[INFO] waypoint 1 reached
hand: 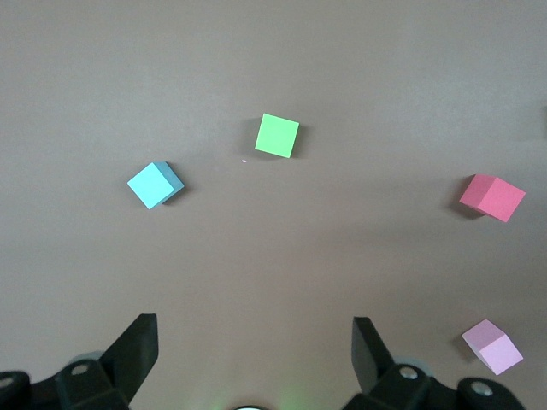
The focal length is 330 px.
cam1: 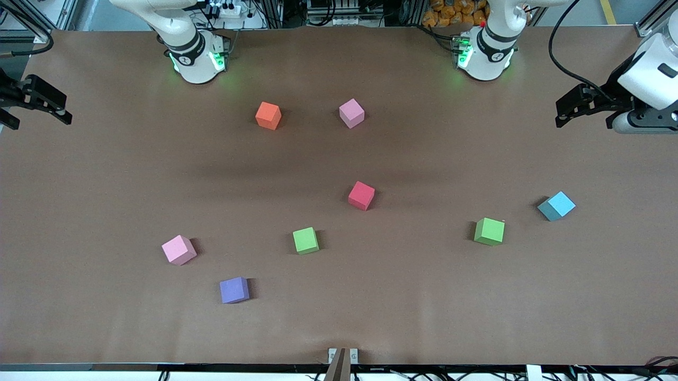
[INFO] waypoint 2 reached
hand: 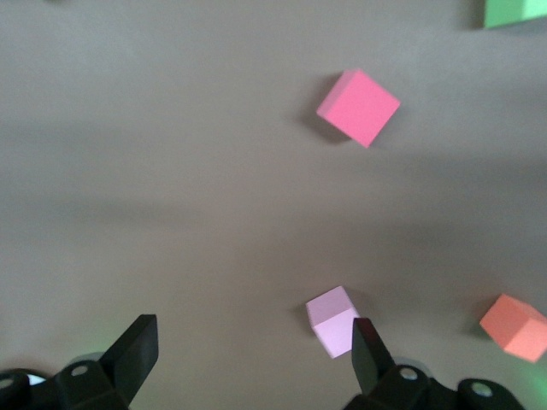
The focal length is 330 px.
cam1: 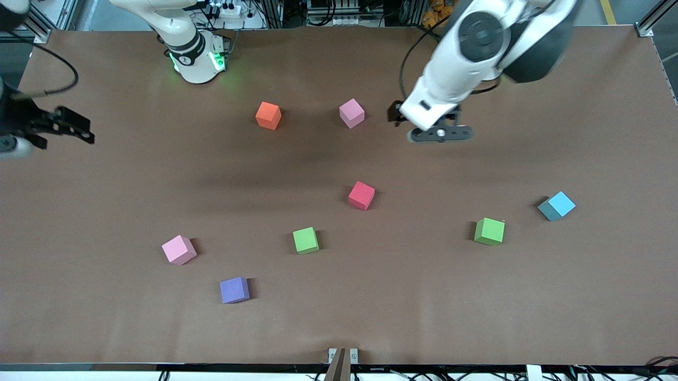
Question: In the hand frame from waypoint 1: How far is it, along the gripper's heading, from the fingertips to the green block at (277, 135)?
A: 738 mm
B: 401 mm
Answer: B: 401 mm

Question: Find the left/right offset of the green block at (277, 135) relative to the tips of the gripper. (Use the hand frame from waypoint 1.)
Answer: 12 mm right.

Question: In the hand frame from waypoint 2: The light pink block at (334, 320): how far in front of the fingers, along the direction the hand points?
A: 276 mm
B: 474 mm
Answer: A: 276 mm

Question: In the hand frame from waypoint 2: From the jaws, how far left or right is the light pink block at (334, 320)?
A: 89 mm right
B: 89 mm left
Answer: A: 89 mm right

